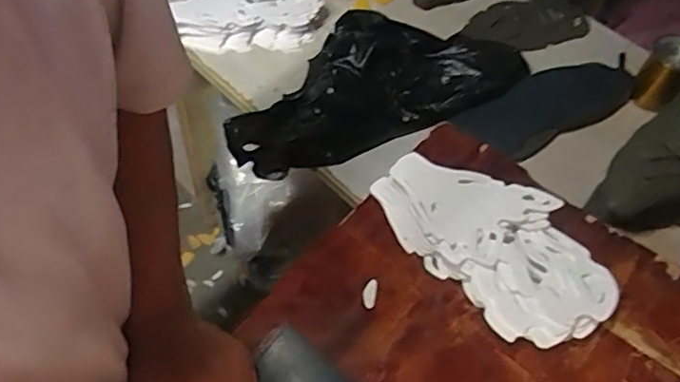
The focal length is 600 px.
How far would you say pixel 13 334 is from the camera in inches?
11.30

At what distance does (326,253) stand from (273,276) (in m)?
0.660

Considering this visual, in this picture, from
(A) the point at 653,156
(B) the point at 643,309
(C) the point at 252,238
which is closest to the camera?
(B) the point at 643,309

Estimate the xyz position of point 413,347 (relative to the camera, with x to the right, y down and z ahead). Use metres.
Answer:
(0.068, 0.146, 0.557)

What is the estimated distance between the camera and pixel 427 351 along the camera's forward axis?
55.6 centimetres

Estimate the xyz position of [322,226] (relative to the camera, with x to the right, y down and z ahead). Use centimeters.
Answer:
(-3.8, 7.8, 130.7)

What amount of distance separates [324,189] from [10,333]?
1057mm

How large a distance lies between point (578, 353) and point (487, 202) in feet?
0.545

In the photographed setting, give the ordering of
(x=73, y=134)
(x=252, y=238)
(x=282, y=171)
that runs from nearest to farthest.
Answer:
1. (x=73, y=134)
2. (x=282, y=171)
3. (x=252, y=238)

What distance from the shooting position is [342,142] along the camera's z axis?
849 millimetres

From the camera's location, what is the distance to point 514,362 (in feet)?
1.821

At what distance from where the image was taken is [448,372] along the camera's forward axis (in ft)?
1.790

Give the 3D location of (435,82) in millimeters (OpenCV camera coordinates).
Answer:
(138, -158, 877)

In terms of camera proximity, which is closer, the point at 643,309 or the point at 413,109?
the point at 643,309

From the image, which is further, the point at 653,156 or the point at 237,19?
the point at 237,19

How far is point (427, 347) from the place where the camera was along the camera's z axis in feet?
1.830

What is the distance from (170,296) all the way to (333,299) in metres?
0.163

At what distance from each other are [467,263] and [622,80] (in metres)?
0.572

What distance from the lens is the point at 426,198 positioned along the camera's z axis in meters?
0.609

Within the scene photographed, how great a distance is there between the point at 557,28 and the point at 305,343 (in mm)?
788

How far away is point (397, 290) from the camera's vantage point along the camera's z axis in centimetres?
58.9

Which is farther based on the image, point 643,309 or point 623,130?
point 623,130

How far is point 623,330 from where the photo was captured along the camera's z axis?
58.0cm
